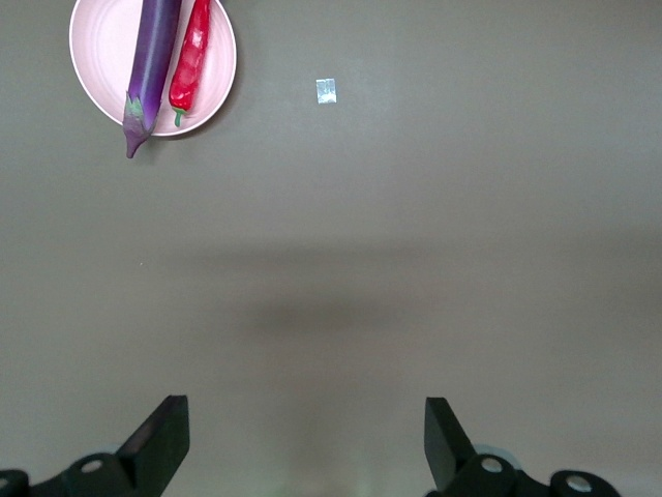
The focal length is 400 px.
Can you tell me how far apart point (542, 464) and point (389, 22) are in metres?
0.724

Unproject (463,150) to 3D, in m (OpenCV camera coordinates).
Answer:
(0.178, -0.141, 0.549)

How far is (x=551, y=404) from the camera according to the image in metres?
0.642

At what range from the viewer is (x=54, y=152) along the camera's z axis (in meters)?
0.531

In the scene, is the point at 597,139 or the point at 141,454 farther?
the point at 597,139

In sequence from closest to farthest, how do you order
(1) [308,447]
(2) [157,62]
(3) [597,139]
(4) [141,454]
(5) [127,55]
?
(4) [141,454]
(2) [157,62]
(5) [127,55]
(3) [597,139]
(1) [308,447]

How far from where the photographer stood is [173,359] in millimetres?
602

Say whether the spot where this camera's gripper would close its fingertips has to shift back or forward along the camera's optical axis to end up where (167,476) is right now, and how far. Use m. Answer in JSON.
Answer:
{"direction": "back", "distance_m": 0.033}

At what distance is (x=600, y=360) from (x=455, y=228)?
1.071 ft

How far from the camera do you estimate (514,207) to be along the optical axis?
1.866ft

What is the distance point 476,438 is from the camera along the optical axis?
651 millimetres

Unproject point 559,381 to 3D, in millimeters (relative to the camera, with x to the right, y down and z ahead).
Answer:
(358, 205, 633)

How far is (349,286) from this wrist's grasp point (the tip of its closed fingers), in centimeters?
42.4

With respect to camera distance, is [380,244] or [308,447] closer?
[380,244]

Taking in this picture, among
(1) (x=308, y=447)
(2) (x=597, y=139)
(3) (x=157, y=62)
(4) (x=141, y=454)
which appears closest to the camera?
(4) (x=141, y=454)

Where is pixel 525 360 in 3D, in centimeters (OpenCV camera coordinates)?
(30.0, 16.9, 62.3)

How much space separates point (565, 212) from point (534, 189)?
59mm

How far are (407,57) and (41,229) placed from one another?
1.804ft

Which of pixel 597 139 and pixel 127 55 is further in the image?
pixel 597 139

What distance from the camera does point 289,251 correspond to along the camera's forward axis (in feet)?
1.876

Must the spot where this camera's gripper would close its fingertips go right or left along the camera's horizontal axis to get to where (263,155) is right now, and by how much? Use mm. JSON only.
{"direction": "left", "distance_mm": 86}

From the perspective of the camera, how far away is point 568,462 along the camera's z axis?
66.7cm

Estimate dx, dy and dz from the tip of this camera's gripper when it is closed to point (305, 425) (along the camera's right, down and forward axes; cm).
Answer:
(-3.5, 21.1, 47.0)

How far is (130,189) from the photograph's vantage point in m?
0.546

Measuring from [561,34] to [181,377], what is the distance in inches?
28.27

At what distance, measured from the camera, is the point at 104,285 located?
1.880 feet

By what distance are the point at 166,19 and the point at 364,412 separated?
23.60 inches
